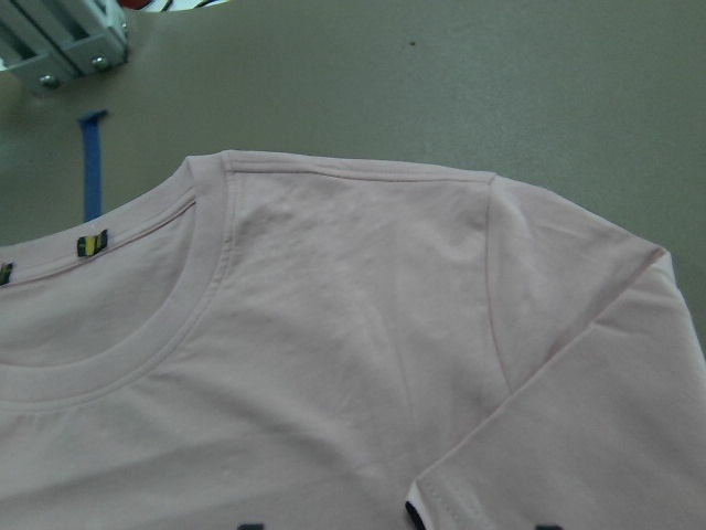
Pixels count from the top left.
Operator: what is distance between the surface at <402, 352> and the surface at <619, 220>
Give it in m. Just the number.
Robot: 0.108
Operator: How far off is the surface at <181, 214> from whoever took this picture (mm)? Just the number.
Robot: 258
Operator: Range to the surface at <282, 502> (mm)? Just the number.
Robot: 198
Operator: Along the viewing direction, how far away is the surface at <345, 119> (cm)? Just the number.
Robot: 26.2
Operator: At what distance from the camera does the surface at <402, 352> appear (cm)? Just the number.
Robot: 21.1
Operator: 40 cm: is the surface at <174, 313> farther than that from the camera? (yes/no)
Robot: No.
